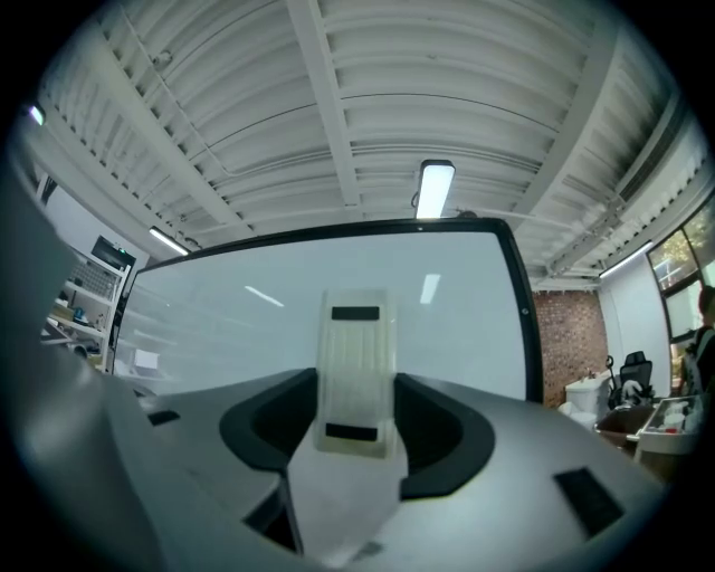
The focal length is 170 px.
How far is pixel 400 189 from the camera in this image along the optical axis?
1429 millimetres

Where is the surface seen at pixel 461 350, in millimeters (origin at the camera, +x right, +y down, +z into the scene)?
(94, 60, 129)

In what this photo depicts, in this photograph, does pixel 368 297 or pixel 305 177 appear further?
pixel 305 177

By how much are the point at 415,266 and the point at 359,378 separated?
0.119 m

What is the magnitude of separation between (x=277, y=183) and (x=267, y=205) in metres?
0.360

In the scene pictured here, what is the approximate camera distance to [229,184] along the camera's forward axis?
4.549 feet

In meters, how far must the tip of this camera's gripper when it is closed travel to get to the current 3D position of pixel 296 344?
0.057

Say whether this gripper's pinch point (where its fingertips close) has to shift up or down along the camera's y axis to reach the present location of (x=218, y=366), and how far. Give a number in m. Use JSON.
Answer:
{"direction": "down", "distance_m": 0.054}

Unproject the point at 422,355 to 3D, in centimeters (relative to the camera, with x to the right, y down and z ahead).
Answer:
(5.3, 5.8, 12.2)

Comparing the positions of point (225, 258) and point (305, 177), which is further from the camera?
point (305, 177)

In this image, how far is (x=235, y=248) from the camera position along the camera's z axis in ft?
0.810

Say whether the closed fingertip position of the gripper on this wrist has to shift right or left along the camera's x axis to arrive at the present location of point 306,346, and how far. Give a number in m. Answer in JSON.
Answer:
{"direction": "left", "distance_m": 0.036}

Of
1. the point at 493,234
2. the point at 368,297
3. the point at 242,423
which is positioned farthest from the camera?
the point at 493,234

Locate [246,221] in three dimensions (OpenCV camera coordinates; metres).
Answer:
(-1.414, -0.785, 1.896)

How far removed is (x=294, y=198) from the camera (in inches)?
63.23

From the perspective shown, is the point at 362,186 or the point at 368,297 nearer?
the point at 368,297

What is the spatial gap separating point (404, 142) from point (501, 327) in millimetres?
1427

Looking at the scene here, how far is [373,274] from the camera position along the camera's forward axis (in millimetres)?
174

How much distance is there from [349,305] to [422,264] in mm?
99

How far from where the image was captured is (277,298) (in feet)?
0.617

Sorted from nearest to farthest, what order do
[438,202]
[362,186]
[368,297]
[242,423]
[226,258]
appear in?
1. [242,423]
2. [368,297]
3. [226,258]
4. [438,202]
5. [362,186]

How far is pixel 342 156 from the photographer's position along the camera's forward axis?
1.004m

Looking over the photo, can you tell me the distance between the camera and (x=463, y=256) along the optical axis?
6.16 inches

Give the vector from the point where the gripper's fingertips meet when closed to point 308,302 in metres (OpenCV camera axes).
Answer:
(-0.044, -0.031, 0.072)

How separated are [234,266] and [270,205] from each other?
1.845 meters

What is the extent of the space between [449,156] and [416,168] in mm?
289

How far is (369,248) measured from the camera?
0.614ft
